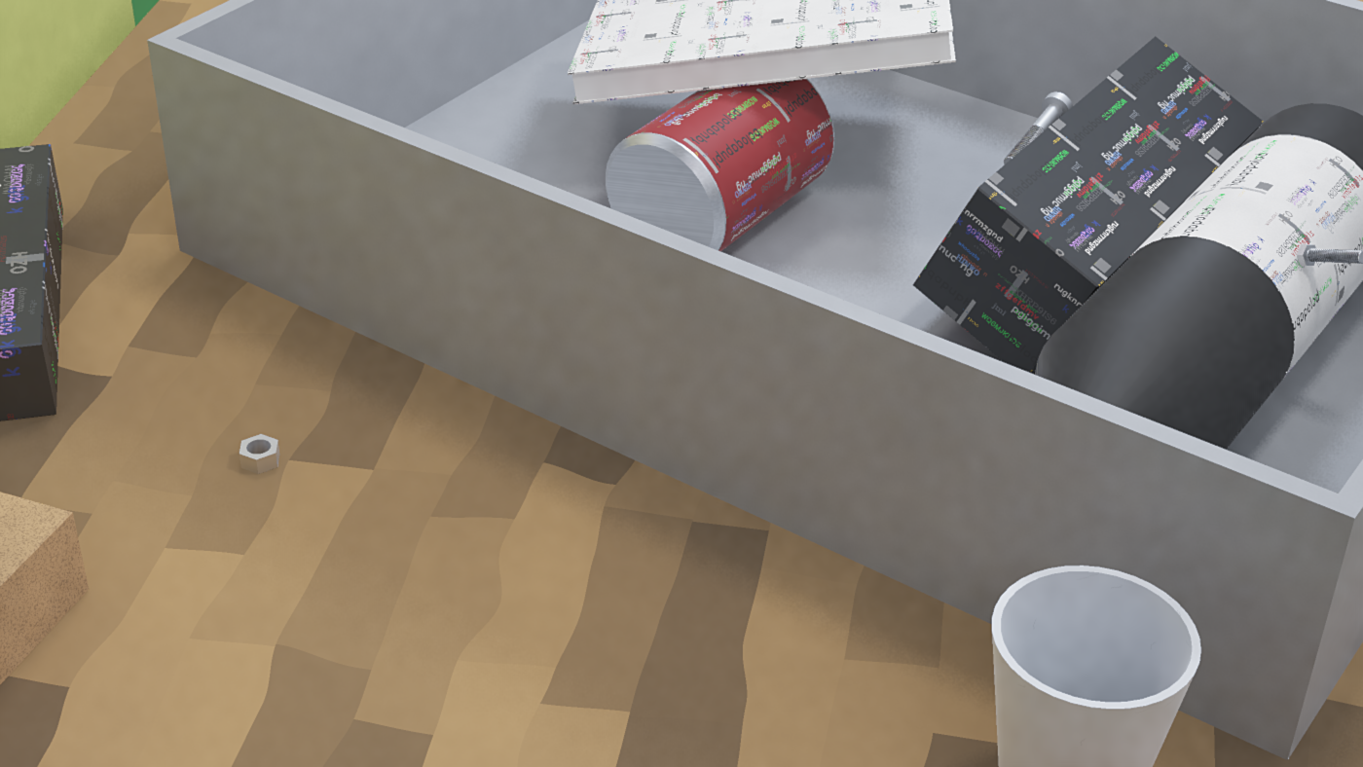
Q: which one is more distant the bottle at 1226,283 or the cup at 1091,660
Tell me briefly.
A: the bottle
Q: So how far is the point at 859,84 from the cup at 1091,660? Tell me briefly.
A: Roughly 525 mm in a straight line.
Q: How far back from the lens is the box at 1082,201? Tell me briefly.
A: About 940 mm.
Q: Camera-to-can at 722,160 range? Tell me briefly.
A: About 995 mm from the camera.
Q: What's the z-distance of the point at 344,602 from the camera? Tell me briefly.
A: Looks like 830 mm.
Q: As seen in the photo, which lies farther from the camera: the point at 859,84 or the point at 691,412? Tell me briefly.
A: The point at 859,84 is further.
